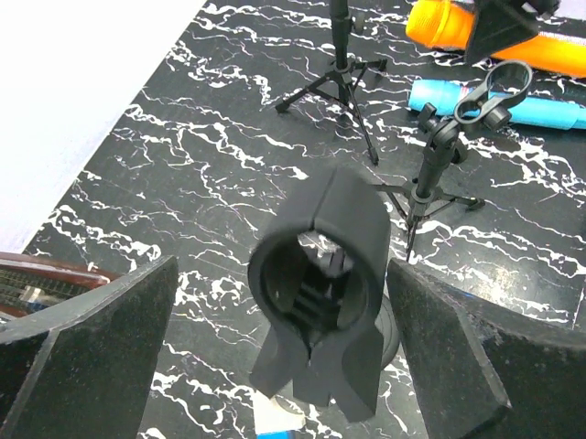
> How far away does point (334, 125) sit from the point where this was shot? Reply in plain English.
It's about 529 mm away.
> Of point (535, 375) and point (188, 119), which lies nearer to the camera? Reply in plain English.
Point (535, 375) is the nearer one.
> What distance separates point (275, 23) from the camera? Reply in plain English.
It's 634 mm away.
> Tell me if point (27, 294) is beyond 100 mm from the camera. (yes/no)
Yes.
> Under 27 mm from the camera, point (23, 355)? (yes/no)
No.
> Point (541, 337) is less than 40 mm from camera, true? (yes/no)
No.
